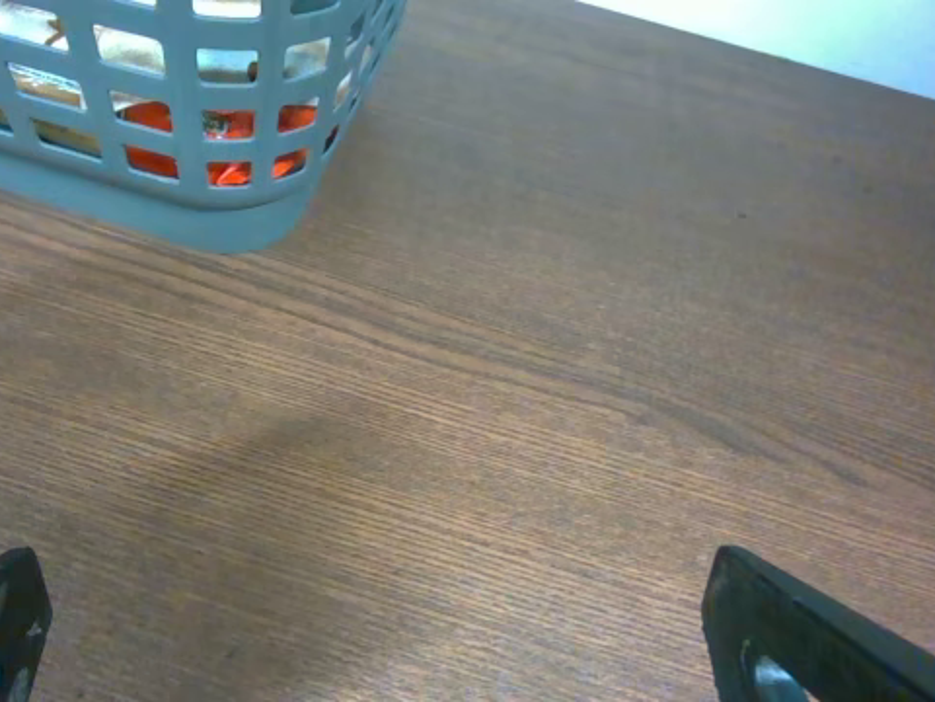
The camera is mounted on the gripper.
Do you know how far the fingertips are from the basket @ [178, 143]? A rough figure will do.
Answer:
Approx. 18 cm
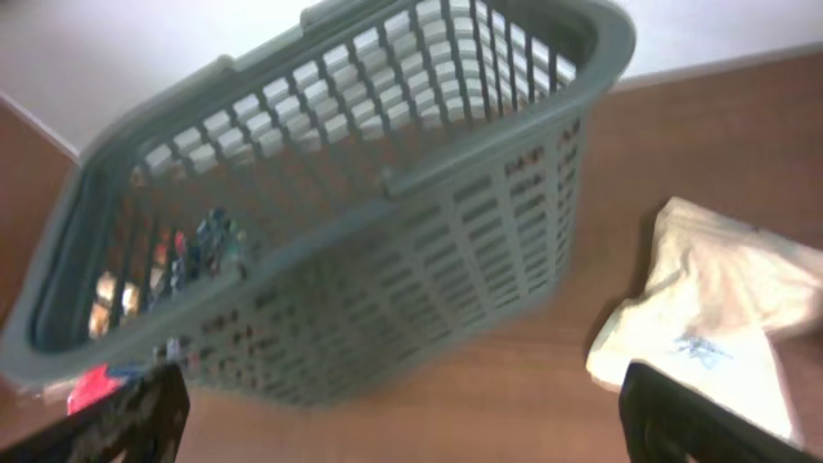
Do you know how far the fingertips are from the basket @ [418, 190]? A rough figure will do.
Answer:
Approx. 14 cm
